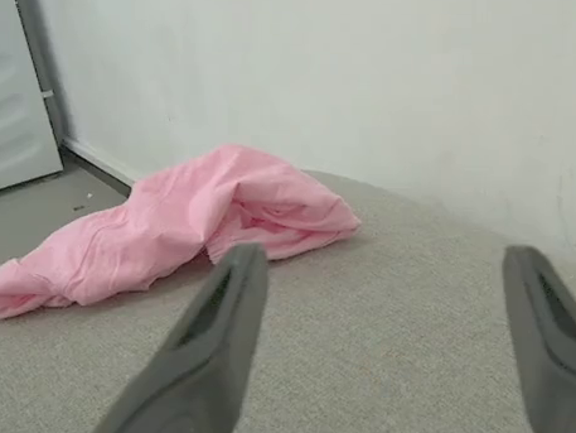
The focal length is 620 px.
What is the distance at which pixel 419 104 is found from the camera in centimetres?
66.5

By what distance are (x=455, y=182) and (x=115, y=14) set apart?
2.884 feet

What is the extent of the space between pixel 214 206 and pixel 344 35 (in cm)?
38.6

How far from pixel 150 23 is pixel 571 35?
2.792 ft

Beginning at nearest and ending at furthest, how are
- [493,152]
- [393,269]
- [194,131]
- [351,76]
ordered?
[393,269], [493,152], [351,76], [194,131]

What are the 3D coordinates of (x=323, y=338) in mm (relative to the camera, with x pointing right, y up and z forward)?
(20, -69, 354)

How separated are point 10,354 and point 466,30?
17.94 inches

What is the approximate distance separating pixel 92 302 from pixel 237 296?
13.56 inches

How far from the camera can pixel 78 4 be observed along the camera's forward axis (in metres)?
1.42

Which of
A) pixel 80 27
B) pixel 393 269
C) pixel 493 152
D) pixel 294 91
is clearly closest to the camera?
pixel 393 269

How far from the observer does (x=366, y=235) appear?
0.48 meters

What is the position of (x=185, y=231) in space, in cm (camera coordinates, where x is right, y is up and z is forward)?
(-6.6, -1.0, 42.5)

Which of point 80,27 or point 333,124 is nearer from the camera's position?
point 333,124

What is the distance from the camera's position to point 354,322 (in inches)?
14.37

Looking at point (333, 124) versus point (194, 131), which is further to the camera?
point (194, 131)

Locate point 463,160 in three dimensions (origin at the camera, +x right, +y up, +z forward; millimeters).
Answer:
(185, 58, 644)

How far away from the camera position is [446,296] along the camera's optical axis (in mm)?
385

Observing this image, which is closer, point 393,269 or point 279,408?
point 279,408

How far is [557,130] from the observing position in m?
0.53

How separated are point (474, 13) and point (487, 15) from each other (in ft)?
0.05

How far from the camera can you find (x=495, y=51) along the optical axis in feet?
1.82

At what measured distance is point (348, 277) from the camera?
0.42 metres

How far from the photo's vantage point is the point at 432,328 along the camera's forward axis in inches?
13.89
